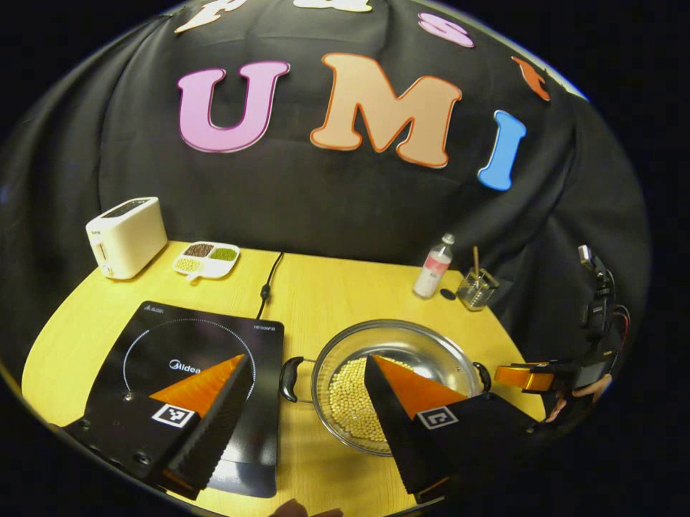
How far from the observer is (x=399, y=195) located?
55.9cm

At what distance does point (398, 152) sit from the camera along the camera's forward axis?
1.579 feet

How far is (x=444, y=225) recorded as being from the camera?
63.5 centimetres

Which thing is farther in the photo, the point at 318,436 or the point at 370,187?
the point at 370,187

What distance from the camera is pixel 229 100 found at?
1.196ft

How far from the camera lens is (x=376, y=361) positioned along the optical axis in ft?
0.449

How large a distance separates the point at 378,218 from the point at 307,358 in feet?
1.397

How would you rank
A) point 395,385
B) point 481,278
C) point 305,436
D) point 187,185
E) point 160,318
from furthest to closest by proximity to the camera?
point 481,278
point 187,185
point 160,318
point 305,436
point 395,385

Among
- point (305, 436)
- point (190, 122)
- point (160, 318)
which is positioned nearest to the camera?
point (305, 436)

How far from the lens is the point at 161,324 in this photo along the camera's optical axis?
0.814ft

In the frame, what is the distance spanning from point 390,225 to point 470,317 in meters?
0.354

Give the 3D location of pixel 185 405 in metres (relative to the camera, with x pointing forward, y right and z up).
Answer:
(0.064, -0.068, -0.077)

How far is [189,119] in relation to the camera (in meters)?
0.368

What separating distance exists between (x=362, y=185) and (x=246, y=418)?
55.7cm

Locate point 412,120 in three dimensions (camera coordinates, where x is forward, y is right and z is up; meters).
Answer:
(0.428, 0.170, 0.358)

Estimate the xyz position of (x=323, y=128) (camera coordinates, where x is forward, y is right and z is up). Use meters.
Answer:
(0.431, -0.036, 0.327)

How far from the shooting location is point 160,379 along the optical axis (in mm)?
173

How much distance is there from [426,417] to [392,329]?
27.8 centimetres

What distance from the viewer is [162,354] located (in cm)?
20.6

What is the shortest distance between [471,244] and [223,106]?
845mm

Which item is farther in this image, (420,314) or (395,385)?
(420,314)

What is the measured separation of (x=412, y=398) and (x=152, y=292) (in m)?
0.505
